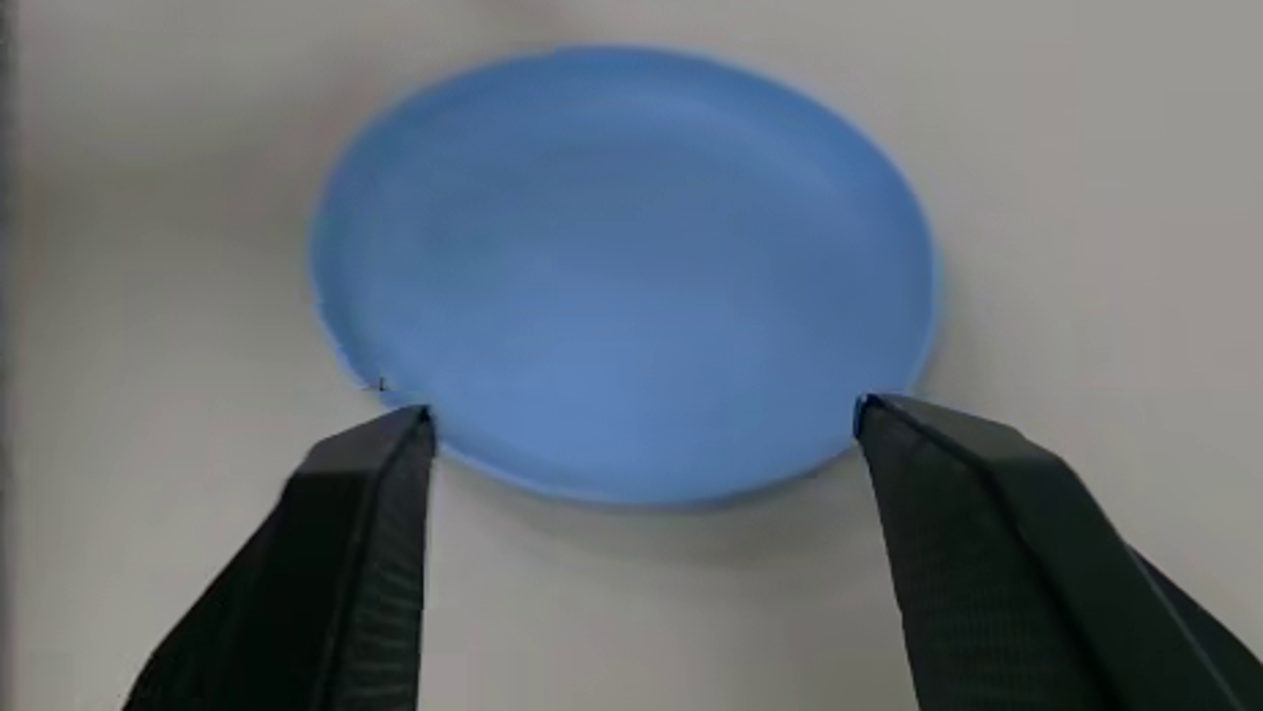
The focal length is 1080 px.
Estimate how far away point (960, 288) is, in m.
0.326
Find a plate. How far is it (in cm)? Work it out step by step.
Position in the image: (624, 263)
Edges: (313, 276), (939, 276)
Apparent size = 939 − 313 = 626 px
True size ≈ 18.4 cm
Distance from the camera = focal length × true size ÷ apparent size = 1080 × 18.4 ÷ 626 = 31.7 cm
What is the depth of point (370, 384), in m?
0.300
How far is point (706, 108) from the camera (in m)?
0.374
